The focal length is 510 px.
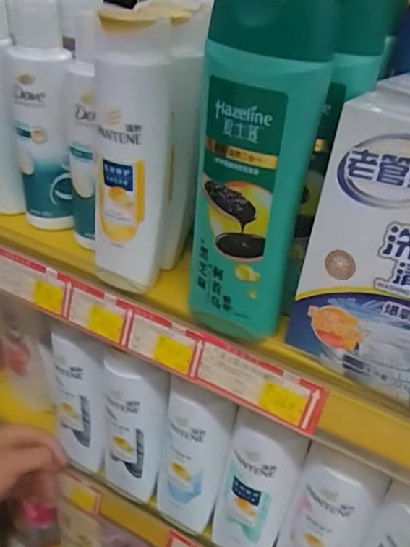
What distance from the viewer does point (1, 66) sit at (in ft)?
1.273

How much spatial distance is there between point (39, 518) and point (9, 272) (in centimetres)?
44.7

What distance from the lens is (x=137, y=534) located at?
1.784ft

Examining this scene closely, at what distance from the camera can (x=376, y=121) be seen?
256 mm

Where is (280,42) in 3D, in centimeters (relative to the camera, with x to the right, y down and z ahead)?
(3.7, -11.1, 24.9)

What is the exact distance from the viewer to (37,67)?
378 millimetres

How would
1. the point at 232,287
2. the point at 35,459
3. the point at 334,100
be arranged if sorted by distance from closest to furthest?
the point at 334,100
the point at 232,287
the point at 35,459

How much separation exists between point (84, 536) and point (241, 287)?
50.4cm

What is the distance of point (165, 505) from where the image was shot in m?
0.507

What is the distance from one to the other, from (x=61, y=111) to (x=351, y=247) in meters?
0.234

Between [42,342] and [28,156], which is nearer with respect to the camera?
[28,156]

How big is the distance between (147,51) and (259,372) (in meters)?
0.215

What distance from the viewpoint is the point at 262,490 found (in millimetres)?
422

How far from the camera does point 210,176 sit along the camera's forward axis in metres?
0.301

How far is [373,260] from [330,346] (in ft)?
0.224

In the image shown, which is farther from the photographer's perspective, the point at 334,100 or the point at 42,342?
the point at 42,342

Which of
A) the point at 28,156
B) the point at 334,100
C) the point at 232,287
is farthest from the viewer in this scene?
the point at 28,156

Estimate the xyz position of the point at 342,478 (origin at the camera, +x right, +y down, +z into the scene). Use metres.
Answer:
(0.103, 0.154, 0.368)

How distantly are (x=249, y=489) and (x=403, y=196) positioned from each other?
0.944 feet

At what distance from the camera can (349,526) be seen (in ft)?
1.275

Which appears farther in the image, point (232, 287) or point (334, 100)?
point (232, 287)

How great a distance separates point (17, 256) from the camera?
0.425 metres

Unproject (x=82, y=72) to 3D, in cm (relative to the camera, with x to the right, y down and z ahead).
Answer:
(-8.4, -13.7, 35.8)
